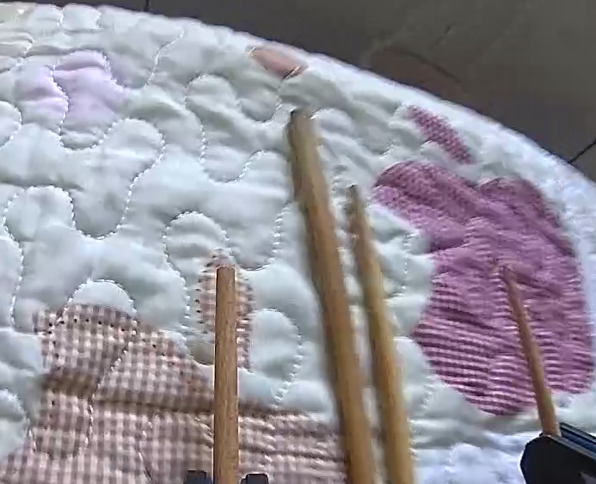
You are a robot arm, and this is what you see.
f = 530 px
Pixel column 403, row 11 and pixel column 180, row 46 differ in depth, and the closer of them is pixel column 180, row 46.
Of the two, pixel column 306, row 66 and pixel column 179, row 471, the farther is pixel column 306, row 66.
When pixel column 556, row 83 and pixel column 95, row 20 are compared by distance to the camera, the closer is pixel column 95, row 20.
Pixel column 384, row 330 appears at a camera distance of 16.9cm.
